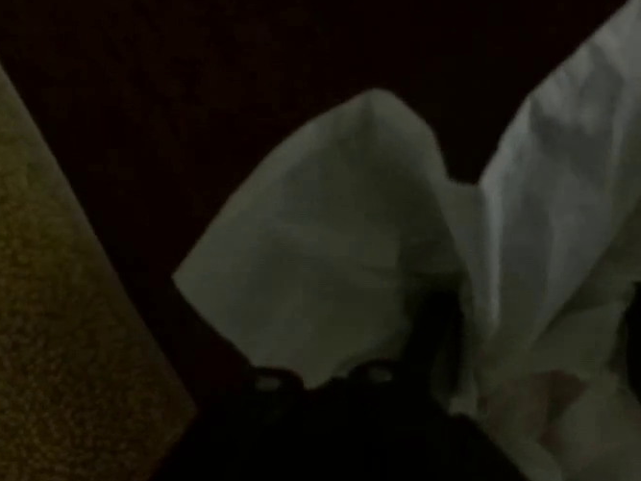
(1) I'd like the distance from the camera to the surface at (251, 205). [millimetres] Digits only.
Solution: 136
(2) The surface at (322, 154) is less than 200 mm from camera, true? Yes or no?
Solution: Yes
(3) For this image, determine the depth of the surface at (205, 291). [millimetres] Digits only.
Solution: 141
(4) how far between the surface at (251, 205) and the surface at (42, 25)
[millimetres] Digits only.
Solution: 50
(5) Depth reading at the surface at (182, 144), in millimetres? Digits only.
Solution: 147
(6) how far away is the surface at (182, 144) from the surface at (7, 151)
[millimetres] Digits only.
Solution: 31
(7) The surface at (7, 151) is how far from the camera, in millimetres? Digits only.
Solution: 142
